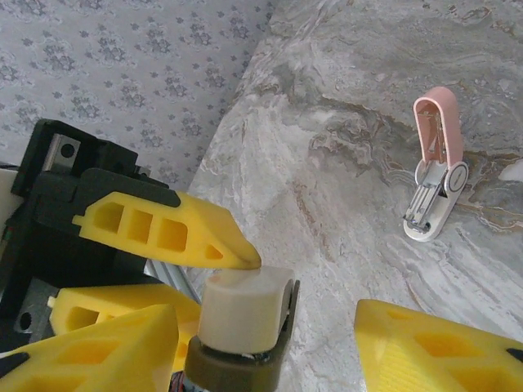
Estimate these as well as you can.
### Tell me which of the stapler at pixel (246, 306) and the spot at pixel (331, 192) is more distant from the lens.
spot at pixel (331, 192)

### Tell me which of the spot at pixel (152, 167) and the spot at pixel (144, 189) is more distant from the lens.
spot at pixel (152, 167)

### Tell me which of the spot at pixel (185, 97) and the spot at pixel (460, 291) is more distant from the lens.
spot at pixel (185, 97)

### Tell me which of the spot at pixel (197, 373) and the spot at pixel (152, 86) is more distant from the lens.
spot at pixel (152, 86)

### Quick check: how far is the spot at pixel (197, 373) from the stapler at pixel (246, 306) in cm?
2.1

### Estimate the real-world distance between the spot at pixel (185, 97) and the spot at pixel (152, 167). (in cm)
16.0

